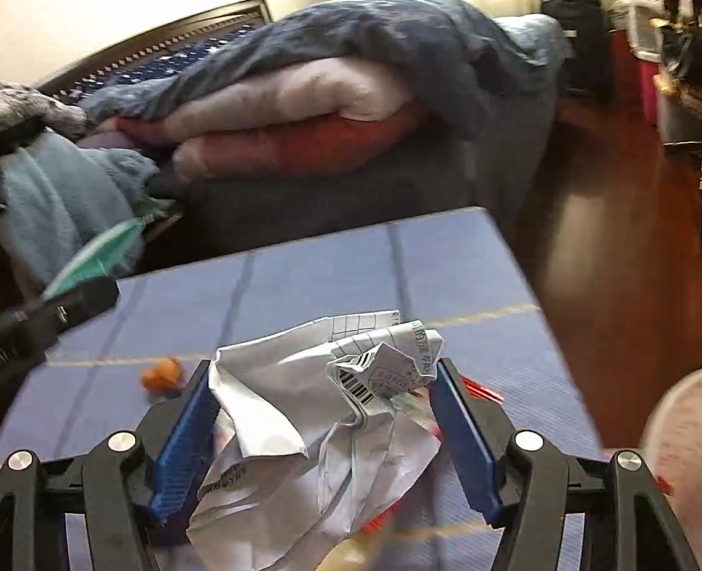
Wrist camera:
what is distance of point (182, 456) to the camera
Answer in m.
It's roughly 0.076 meters from the lens.

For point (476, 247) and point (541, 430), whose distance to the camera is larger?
Point (476, 247) is the more distant one.

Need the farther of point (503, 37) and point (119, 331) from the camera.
The more distant is point (503, 37).

